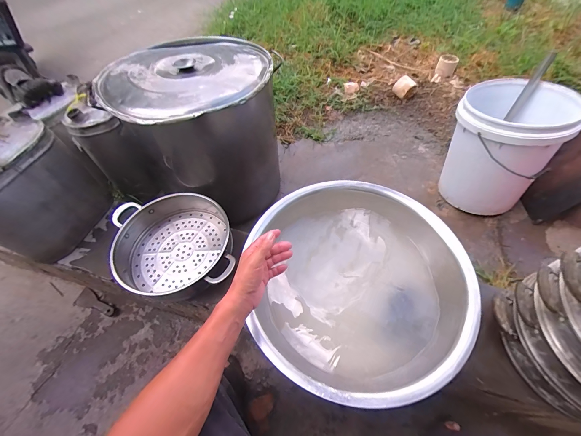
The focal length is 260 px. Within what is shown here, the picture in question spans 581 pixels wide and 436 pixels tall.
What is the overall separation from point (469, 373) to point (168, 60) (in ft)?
3.69

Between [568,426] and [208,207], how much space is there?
1.10m

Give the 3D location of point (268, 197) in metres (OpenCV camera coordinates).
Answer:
(-0.084, -0.078, 0.992)

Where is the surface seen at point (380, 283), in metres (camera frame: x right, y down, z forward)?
(0.226, 0.165, 0.659)

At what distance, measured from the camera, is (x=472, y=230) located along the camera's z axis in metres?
0.95

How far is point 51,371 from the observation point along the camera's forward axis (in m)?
0.91

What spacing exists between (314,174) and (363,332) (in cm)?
71.7

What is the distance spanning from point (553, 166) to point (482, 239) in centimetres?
34.9

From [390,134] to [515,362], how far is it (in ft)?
3.43

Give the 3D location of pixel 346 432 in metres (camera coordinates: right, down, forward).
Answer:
(0.161, 0.614, 0.760)

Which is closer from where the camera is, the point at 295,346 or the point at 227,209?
the point at 295,346

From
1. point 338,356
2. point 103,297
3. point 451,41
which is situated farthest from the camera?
point 451,41

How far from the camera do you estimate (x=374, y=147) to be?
1.27 m

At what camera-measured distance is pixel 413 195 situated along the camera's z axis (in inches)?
41.31

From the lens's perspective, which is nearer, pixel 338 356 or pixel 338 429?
pixel 338 356

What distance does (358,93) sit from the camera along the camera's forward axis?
1475 mm

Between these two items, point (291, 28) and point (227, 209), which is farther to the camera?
point (291, 28)

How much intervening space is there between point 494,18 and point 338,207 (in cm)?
227.6

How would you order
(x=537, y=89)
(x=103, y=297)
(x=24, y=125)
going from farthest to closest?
1. (x=103, y=297)
2. (x=537, y=89)
3. (x=24, y=125)

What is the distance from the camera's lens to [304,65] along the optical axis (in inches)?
63.11

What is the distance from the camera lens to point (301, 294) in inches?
25.63

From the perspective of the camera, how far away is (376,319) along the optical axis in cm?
62.3

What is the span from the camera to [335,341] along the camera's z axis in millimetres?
604
